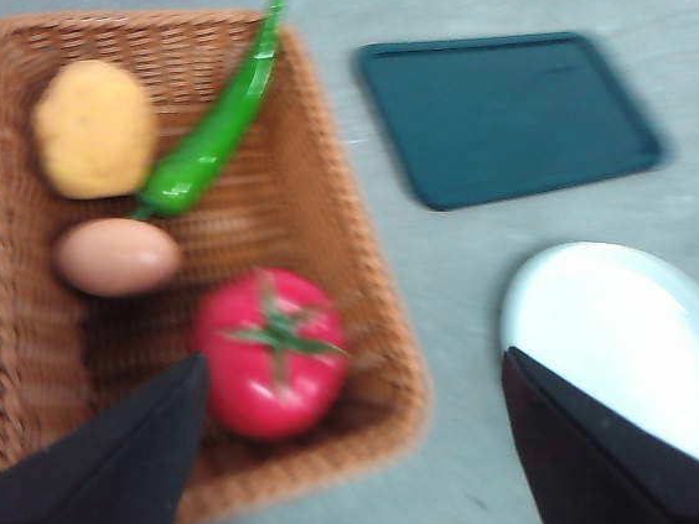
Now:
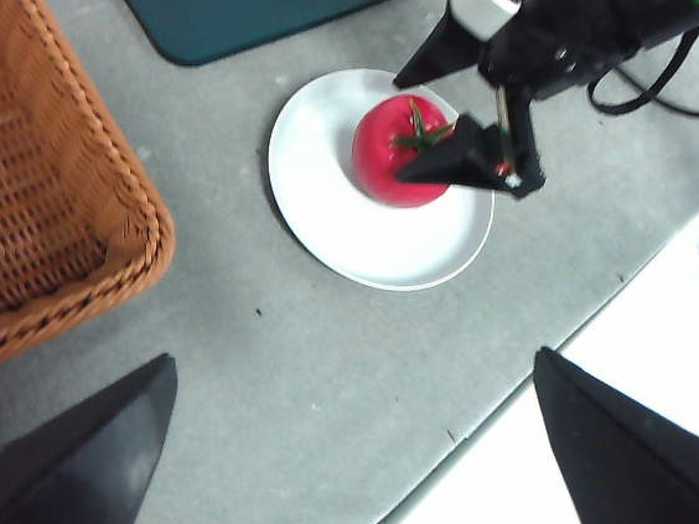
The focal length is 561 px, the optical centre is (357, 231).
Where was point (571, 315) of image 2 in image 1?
out of view
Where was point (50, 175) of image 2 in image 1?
hidden
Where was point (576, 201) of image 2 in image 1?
out of view
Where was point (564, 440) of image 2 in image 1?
on the gripper
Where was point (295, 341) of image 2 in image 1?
out of view
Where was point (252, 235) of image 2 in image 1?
[477, 403]
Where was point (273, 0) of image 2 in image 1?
[524, 158]
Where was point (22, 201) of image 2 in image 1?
hidden
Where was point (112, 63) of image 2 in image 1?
[369, 195]
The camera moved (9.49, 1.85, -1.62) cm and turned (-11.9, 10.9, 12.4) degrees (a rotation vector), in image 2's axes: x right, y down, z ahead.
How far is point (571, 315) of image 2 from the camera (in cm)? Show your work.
In image 1: out of view, so can't triangulate
Depth by eye ≈ 46.8 cm
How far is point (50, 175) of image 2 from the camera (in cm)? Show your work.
In image 1: hidden, so can't triangulate
Depth by eye ≈ 36.1 cm
